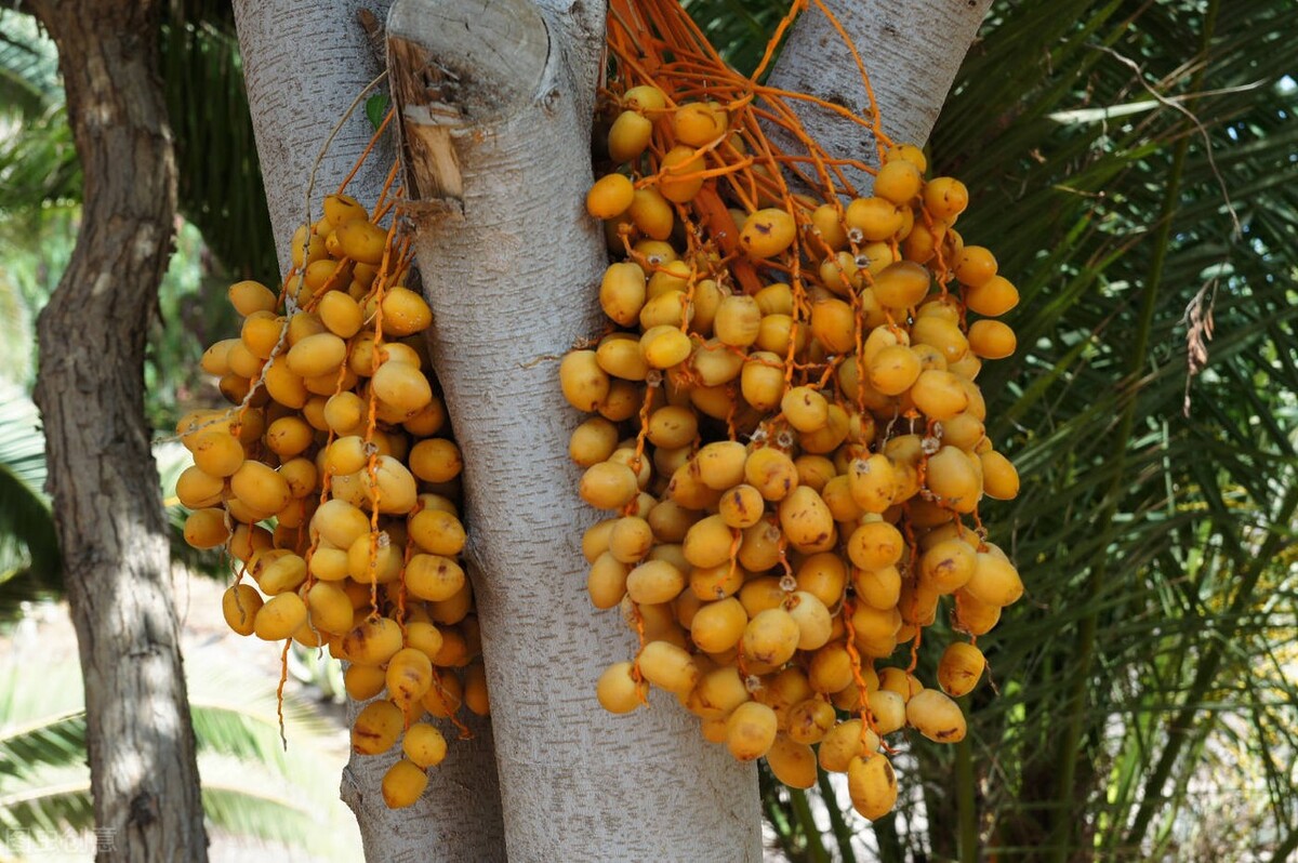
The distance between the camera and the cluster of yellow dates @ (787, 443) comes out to 103.7 cm.
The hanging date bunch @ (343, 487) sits 107.5 cm from the camera.
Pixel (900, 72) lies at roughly 121.1 cm from the camera.
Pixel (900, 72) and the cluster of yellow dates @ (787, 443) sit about 31.0 cm from each other.
